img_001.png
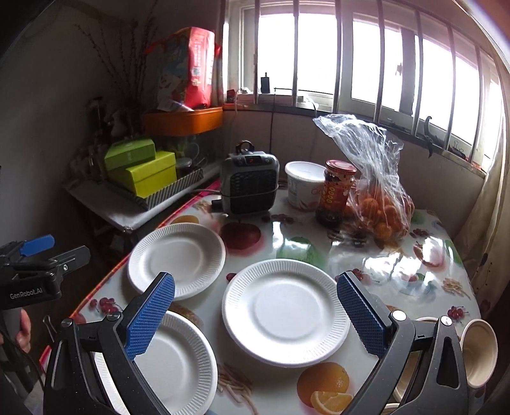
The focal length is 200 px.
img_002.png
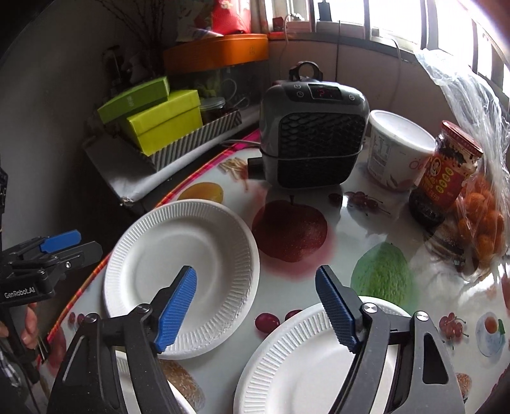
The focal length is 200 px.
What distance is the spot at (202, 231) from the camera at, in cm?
Around 21.5 cm
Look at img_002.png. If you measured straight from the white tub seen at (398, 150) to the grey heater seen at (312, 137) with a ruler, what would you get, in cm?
Around 12.7 cm
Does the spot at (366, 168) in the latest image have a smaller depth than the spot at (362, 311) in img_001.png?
No
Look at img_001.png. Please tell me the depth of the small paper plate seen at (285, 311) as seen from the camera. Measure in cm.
Around 24.9 cm
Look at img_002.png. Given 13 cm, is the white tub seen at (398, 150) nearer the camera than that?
No
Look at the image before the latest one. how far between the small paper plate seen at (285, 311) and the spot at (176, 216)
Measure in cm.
Around 31.9 cm
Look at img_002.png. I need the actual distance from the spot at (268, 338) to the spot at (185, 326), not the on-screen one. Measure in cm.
Around 7.8 cm
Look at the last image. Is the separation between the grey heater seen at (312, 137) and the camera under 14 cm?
No
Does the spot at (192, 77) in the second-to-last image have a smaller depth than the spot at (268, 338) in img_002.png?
No
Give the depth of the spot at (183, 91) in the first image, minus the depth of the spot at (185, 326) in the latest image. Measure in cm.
36.5 cm
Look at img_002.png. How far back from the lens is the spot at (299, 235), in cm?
Around 20.6 cm
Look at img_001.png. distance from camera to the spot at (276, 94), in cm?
Around 58.1 cm
